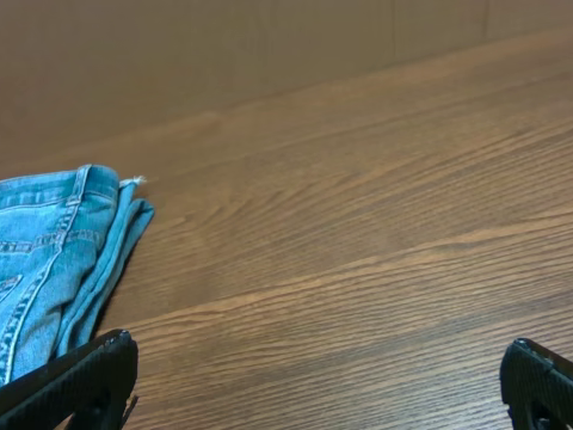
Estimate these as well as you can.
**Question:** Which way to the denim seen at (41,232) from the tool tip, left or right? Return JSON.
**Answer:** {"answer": "left"}

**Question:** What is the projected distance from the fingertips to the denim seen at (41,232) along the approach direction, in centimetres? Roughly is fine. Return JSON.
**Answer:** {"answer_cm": 22}

